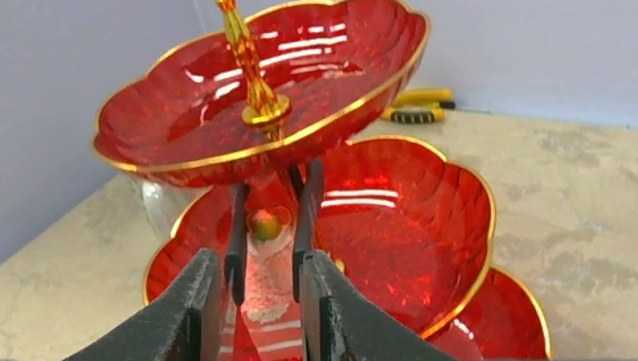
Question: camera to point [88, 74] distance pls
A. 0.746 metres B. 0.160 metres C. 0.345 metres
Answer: A

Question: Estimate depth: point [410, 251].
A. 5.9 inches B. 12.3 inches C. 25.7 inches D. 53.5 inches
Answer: B

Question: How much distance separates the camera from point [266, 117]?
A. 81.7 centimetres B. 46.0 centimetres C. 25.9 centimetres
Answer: C

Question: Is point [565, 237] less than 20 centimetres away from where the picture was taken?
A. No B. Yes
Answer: A

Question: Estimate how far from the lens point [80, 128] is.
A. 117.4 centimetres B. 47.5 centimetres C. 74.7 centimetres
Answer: C

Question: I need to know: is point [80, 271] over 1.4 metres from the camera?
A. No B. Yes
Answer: A

